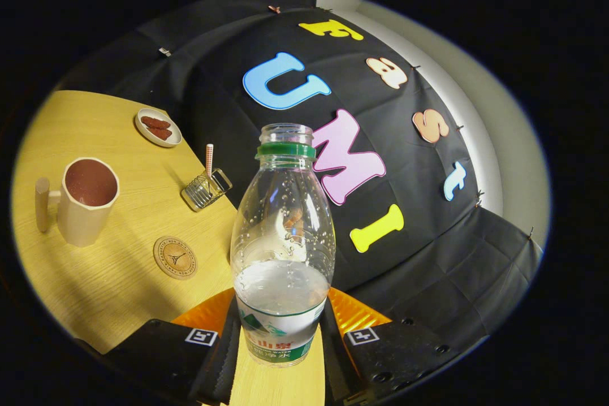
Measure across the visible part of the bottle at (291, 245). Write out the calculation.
Physical size: about 5.7 cm
Edges: (231, 245), (335, 245)
Size in pixels = 335 - 231 = 104 px
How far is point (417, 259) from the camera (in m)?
0.76
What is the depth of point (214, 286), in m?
0.29
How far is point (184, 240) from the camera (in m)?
0.33
